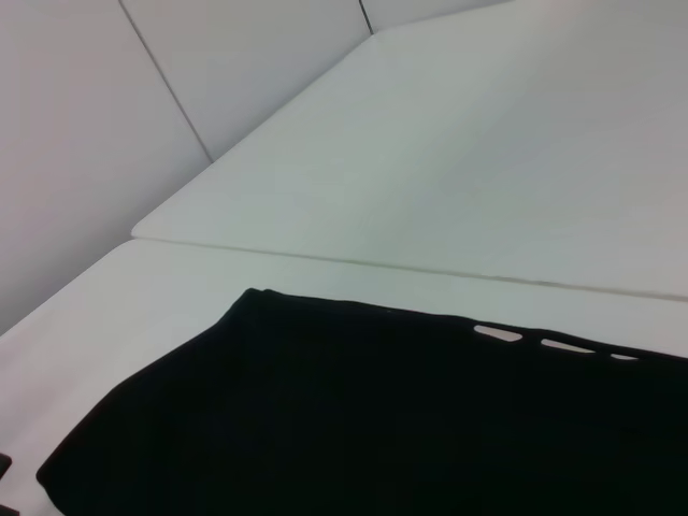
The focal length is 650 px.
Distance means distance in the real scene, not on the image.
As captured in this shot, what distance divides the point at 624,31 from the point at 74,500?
27.34 inches

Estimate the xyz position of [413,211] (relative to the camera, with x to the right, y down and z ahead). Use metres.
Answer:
(0.057, -0.044, 0.588)

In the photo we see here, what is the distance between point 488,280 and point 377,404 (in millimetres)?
128

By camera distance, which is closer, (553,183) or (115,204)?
(553,183)

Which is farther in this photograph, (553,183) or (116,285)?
(116,285)

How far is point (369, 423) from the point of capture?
0.391 meters

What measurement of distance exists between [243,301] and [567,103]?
1.193 ft

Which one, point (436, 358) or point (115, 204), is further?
point (115, 204)

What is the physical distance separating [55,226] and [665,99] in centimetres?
70.3

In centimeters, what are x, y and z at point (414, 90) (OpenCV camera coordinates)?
(8.2, -21.8, 83.8)

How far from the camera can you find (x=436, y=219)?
559 mm

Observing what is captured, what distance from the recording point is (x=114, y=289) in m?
0.720

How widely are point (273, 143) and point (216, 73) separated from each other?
5.70 inches

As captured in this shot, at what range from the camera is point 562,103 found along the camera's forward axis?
64.0cm

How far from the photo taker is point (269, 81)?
100.8 cm

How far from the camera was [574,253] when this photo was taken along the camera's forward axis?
45.0cm

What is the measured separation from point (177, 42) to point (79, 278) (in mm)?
349

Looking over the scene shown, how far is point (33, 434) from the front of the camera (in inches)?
21.38

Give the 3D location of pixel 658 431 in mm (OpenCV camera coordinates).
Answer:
(147, 82, 314)

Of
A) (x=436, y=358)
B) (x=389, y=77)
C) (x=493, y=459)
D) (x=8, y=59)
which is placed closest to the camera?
(x=493, y=459)

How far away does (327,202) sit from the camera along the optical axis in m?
0.676

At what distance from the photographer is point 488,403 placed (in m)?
0.368

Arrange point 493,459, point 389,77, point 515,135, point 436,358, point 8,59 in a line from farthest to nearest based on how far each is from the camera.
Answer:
point 389,77 > point 8,59 > point 515,135 > point 436,358 > point 493,459
